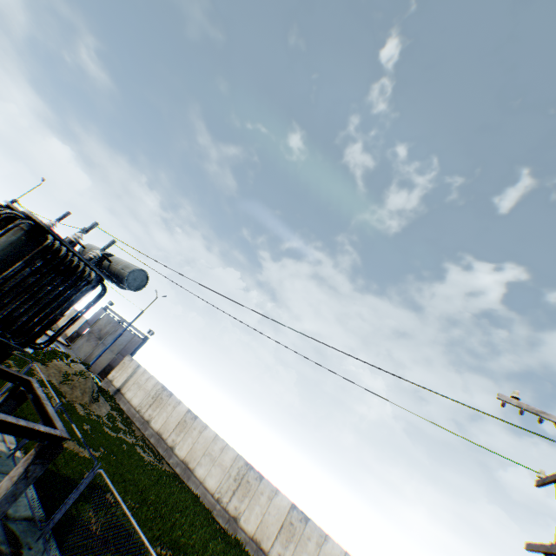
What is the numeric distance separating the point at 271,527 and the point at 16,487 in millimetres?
17148

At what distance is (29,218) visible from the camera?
727 cm

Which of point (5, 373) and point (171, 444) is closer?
point (5, 373)

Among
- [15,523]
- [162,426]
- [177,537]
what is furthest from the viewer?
[162,426]

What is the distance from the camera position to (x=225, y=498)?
18719 millimetres

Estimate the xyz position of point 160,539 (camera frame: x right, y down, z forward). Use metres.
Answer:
(-5.11, 11.33, 12.06)

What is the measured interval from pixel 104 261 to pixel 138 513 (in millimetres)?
11550

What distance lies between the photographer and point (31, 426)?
195 inches

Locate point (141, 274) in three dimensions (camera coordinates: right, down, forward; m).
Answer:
(-4.61, -0.10, 9.38)

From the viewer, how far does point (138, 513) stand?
41.3 feet

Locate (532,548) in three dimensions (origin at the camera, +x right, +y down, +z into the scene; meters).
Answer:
(4.29, 4.57, 4.70)

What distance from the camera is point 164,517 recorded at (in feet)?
44.0

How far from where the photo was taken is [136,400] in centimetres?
2592

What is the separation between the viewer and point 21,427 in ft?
16.0

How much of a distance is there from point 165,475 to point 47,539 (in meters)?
12.4

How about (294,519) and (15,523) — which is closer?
(15,523)

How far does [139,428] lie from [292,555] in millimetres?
15863

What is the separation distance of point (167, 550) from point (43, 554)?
5461 millimetres

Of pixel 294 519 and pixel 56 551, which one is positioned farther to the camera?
pixel 294 519

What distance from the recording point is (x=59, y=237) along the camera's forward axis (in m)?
7.46

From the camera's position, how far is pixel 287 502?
17.5m

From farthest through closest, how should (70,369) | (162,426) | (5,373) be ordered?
1. (162,426)
2. (70,369)
3. (5,373)

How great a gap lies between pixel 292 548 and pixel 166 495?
7914 millimetres
